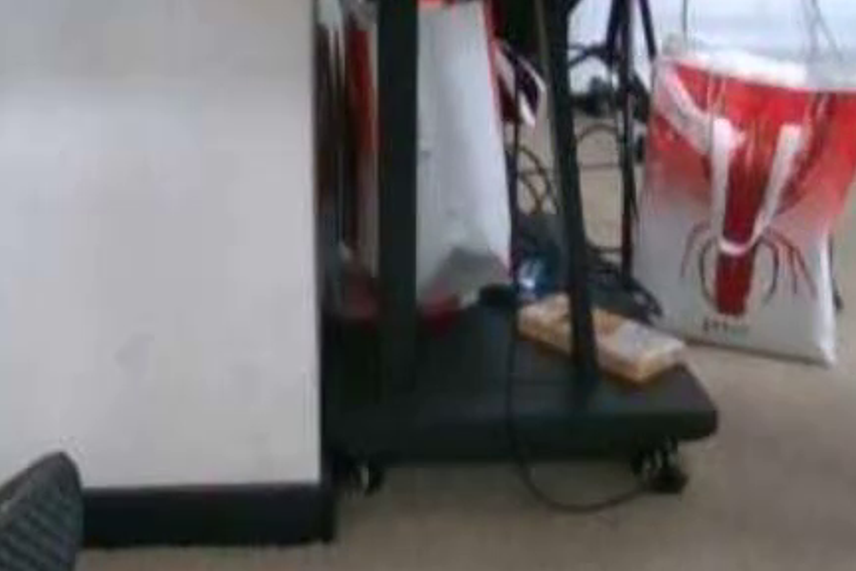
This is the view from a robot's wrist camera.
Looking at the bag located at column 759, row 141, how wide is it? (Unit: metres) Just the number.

0.254

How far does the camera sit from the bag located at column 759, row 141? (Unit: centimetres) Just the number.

126.8

